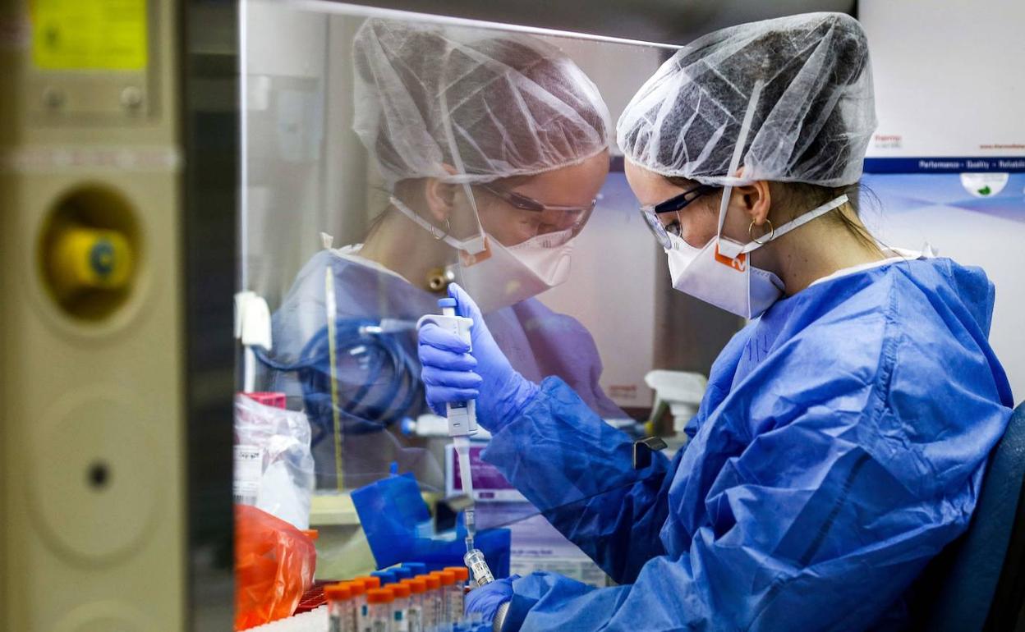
Q: Is the blue nitrile glove at (461,367) more in the foreground than the spot at (112,210)?
A. Yes
B. No
A: B
Q: Is the spot at (219,181) more in the foreground than the disposable hair net at (784,106)?
A. No
B. Yes
A: B
Q: How far away from the viewer does the spot at (353,401) sit?
A. 2.90 meters
B. 5.59 meters
C. 0.78 meters
D. 1.50 meters
A: D
Q: Not the pixel distance, the real one: how far is the disposable hair net at (784,106) from the blue nitrile glove at (461,367)?
A. 0.29 meters
B. 0.18 meters
C. 0.48 meters
D. 0.77 meters
A: C
Q: Find the distance between the spot at (878,493) and the camera.
A. 0.73 meters
B. 1.48 meters
A: B
Q: Estimate, in the real 3D scene, the distance from the spot at (219,181) to the spot at (353,401).
A. 0.43 meters
B. 0.64 meters
C. 0.97 meters
D. 1.46 meters
A: A
Q: Please determine how far apart the spot at (112,210) and the spot at (878,493) are.
A. 0.40 meters
B. 0.09 meters
C. 0.82 meters
D. 0.19 meters
A: C
